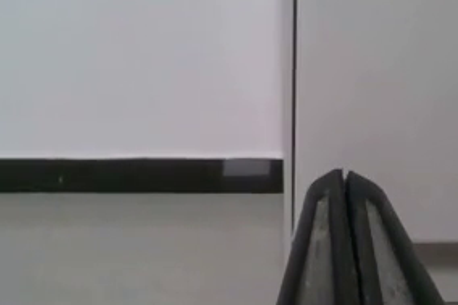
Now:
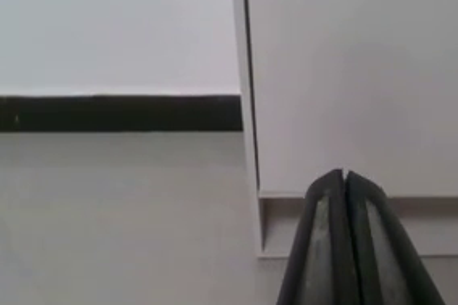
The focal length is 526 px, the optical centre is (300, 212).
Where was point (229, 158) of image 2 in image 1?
[257, 216]
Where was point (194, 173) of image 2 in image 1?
[225, 229]
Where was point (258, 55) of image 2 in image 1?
[302, 113]
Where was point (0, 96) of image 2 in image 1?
[50, 158]
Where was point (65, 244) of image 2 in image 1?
[106, 293]
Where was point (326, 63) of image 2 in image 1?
[359, 120]
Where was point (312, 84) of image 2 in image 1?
[346, 138]
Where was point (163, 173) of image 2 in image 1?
[196, 229]
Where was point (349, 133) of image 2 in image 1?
[377, 182]
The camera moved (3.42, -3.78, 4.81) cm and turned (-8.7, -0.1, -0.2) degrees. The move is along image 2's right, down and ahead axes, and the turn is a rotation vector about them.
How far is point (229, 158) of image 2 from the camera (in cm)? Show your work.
In image 1: (257, 216)
Lens distortion: small
Without the rotation = (257, 216) rotated by (8.7, 0.1, 0.2) degrees = (258, 135)
Parallax in x = 258 − 229 = 29 px
Pixels from centre = 258 − 300 = -42 px
Depth = (focal length × move right − pixels from centre × move ahead) ÷ parallax = (526 × 3.42 − (-42) × 4.81) ÷ 29 = (1798.92 − (-202.02)) ÷ 29 = 2000.94 ÷ 29 = 69.0 cm
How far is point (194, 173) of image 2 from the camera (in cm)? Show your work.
In image 1: (225, 229)
Lens distortion: small
Without the rotation = (225, 229) rotated by (8.7, 0.1, 0.2) degrees = (226, 149)
Parallax in x = 226 − 194 = 32 px
Pixels from centre = 226 − 300 = -74 px
Depth = (focal length × move right − pixels from centre × move ahead) ÷ parallax = (526 × 3.42 − (-74) × 4.81) ÷ 32 = (1798.92 − (-355.94)) ÷ 32 = 2154.86 ÷ 32 = 67.3 cm
